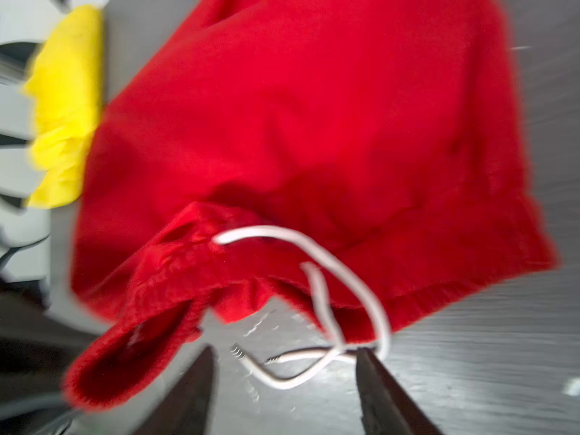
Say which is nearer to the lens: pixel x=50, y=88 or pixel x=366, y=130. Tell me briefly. Pretty sure it's pixel x=366, y=130.
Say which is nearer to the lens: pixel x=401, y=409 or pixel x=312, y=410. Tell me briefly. Pretty sure it's pixel x=401, y=409.
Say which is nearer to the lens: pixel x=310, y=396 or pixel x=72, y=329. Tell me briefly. Pretty sure it's pixel x=72, y=329.
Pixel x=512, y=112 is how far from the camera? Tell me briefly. Estimated at 13.7 centimeters.
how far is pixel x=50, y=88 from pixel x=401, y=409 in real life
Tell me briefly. The distance is about 66.0 centimeters.
